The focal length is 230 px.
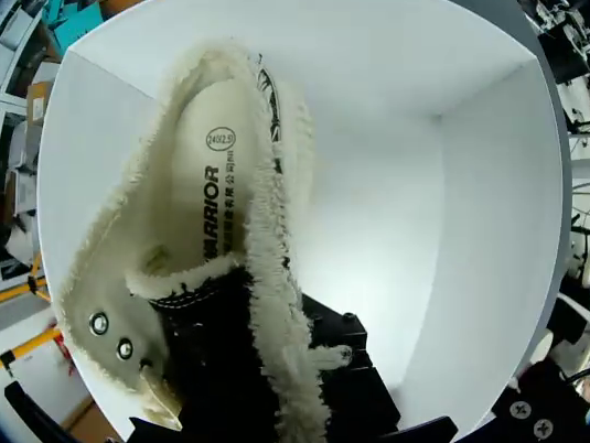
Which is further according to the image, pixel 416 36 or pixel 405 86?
pixel 405 86

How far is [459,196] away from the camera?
0.18m

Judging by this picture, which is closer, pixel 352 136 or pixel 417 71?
pixel 417 71

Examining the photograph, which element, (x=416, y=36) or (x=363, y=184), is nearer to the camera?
(x=416, y=36)

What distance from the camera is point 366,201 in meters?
0.20

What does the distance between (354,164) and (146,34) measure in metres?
0.19

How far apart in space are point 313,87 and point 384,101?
0.07 metres

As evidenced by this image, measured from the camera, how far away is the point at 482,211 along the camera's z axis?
147 millimetres

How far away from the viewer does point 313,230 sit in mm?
202

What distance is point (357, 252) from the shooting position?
204mm

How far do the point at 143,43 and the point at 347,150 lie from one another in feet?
0.60

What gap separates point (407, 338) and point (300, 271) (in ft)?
0.48

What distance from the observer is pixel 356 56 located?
0.404ft

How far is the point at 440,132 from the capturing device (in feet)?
0.62

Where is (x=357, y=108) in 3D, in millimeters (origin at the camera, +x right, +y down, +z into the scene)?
(58, -102, 189)

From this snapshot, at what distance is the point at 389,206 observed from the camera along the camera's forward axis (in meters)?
0.20

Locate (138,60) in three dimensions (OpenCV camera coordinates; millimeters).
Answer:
(-114, -117, 110)
